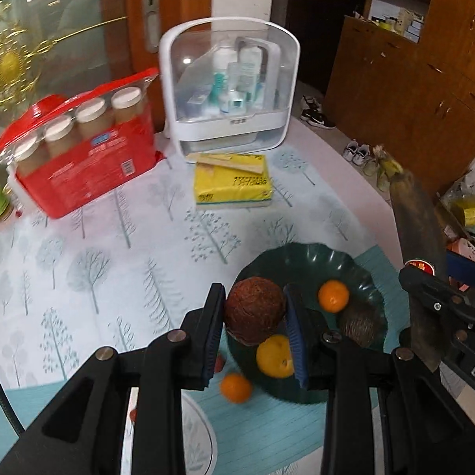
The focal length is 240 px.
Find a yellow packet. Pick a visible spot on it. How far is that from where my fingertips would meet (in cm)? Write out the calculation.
Where the fingertips would meet: pixel (249, 292), depth ≈ 13.1 cm
Yellow packet: pixel (233, 184), depth ≈ 39.8 cm
Forward = object depth - fingertip depth = 39.8 - 13.1 = 26.7 cm
Right of the fingertips ≈ -2.8 cm
Down from the fingertips ≈ -11.1 cm
Total distance = √(forward² + right² + down²) = √(26.7² + (-2.8)² + (-11.1)²) = 29.1 cm
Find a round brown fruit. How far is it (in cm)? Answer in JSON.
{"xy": [254, 312], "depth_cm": 9.5}
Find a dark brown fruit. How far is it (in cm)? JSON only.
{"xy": [359, 322], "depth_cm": 27.3}
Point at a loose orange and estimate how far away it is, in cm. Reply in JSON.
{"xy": [236, 387], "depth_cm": 24.2}
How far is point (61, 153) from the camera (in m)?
0.300
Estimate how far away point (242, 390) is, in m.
0.241
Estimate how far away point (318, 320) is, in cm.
8.8
